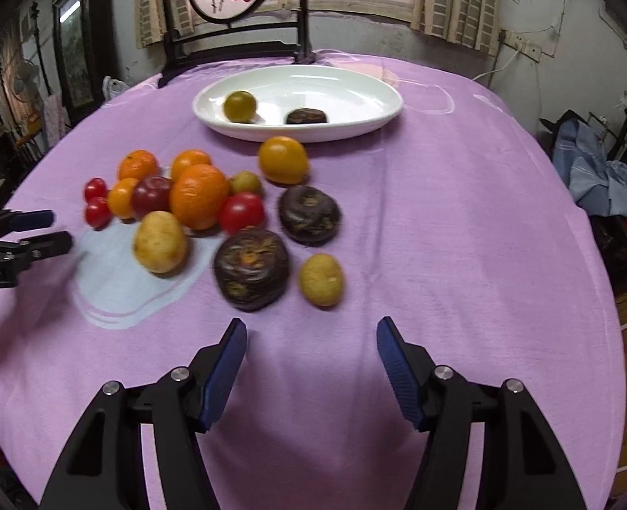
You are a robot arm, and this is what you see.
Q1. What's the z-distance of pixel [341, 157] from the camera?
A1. About 0.225 m.

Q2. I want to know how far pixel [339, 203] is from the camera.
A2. About 0.188 m.

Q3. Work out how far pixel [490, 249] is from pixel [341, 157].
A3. About 0.150 m.

